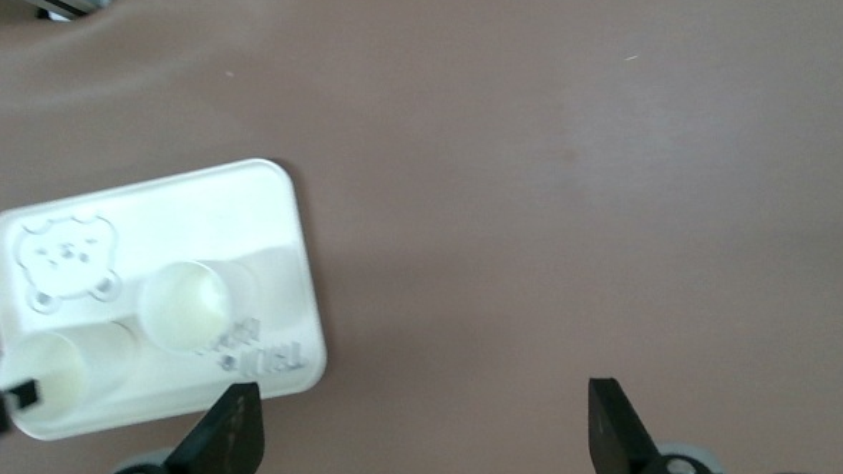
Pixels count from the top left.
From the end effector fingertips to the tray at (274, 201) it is 40.0 centimeters.
